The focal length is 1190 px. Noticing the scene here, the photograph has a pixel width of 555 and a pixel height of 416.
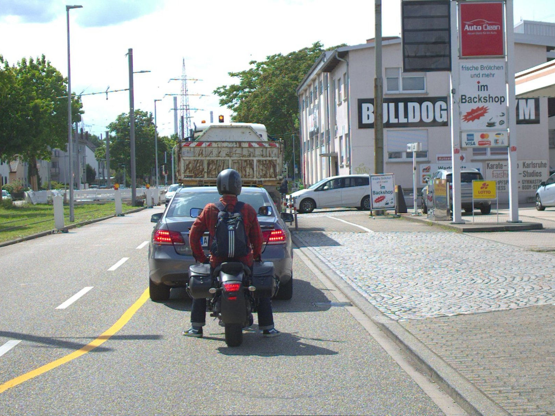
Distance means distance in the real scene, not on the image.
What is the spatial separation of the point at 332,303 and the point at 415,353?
482 cm

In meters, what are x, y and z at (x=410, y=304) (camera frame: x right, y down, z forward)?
(1.62, 1.17, 14.48)

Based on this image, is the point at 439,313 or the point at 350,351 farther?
the point at 439,313

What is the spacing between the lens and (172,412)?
8009 millimetres

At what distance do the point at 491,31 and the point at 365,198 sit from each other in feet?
70.5

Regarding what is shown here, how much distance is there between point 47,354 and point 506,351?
4098mm

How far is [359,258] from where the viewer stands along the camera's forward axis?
22684 millimetres

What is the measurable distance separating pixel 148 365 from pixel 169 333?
2198mm

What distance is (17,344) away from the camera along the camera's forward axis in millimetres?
11361

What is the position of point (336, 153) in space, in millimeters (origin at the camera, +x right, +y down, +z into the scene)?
(3184, -2879, 63477)

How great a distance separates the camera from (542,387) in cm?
843

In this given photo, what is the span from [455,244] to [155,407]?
17.6m

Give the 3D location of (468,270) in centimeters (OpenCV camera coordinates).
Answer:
(299, 98, 1860)

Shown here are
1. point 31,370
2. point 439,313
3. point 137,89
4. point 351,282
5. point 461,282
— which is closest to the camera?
point 31,370

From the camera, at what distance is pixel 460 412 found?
8.07 metres

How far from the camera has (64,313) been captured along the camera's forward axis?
1413cm

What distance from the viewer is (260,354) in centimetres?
1078

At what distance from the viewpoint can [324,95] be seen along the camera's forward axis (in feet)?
259

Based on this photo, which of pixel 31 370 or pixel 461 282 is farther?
pixel 461 282

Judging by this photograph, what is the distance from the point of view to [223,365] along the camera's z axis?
10.1 m

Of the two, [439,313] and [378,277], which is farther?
[378,277]

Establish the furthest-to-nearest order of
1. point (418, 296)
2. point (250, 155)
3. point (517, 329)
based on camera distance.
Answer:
point (250, 155), point (418, 296), point (517, 329)

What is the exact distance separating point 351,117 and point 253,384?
52675 millimetres
